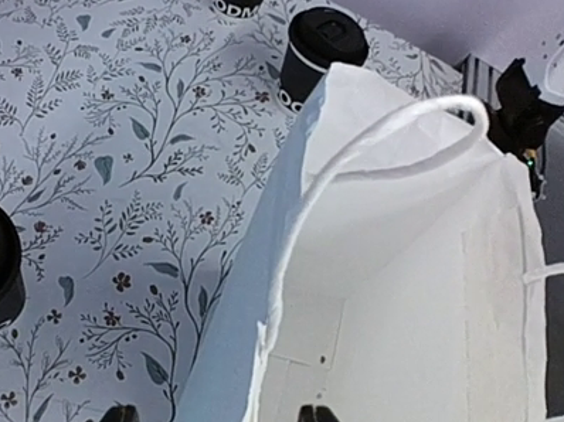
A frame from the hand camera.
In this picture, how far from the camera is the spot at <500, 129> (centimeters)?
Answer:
approximately 58.4 cm
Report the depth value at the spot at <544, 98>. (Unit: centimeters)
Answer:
approximately 50.5 cm
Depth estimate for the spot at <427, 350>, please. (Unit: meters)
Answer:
approximately 0.275 m
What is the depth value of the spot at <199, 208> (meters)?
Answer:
approximately 0.468 m
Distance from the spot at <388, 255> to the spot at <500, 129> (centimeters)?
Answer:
approximately 32.6 cm
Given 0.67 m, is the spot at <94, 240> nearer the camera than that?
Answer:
yes
